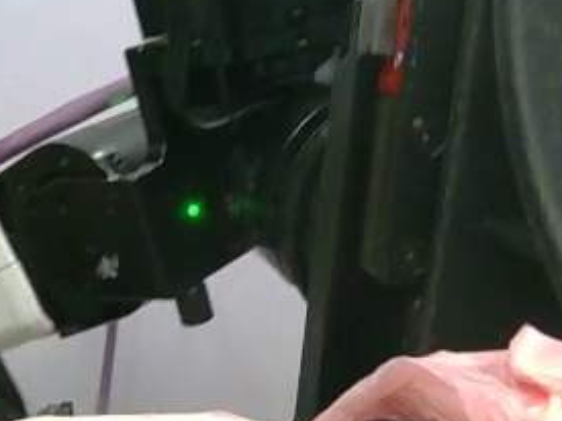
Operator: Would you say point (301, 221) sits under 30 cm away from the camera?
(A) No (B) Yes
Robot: B
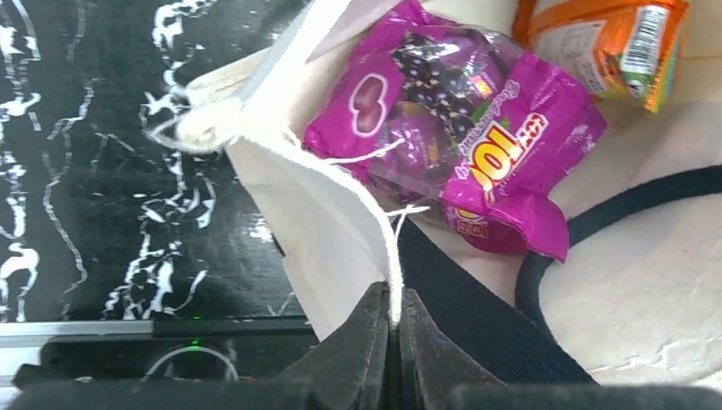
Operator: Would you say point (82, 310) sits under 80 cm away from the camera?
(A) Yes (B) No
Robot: A
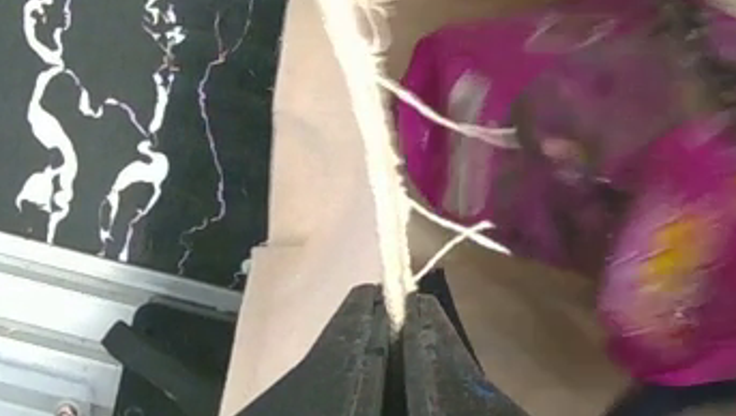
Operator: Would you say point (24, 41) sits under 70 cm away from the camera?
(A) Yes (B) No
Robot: A
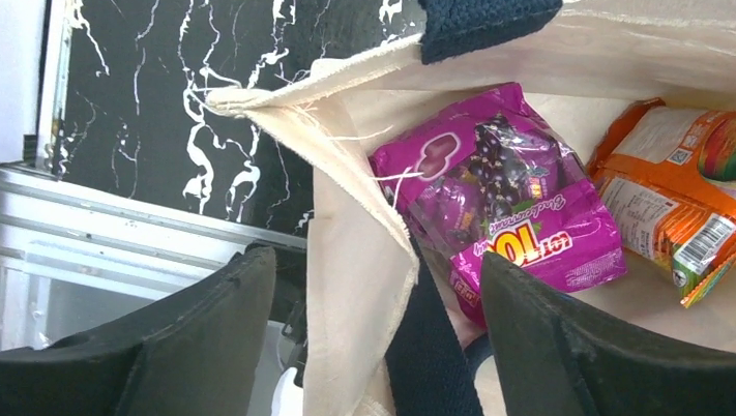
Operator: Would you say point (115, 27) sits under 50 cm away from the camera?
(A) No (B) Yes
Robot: B
